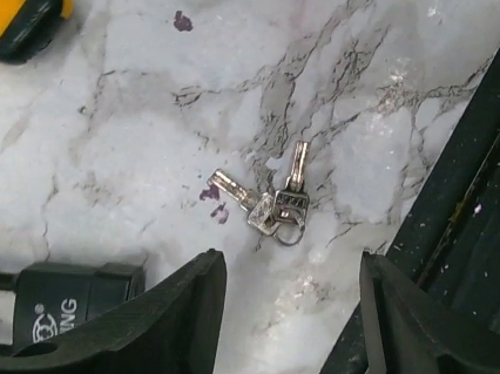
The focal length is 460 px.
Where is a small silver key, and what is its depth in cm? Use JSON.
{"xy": [259, 206], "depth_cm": 22.6}
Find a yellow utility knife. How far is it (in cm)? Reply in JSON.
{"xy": [7, 17], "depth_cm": 17.7}
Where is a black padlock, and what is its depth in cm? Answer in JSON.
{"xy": [59, 296], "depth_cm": 19.6}
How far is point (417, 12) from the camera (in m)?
0.222
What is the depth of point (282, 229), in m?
0.230
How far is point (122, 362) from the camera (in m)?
0.075
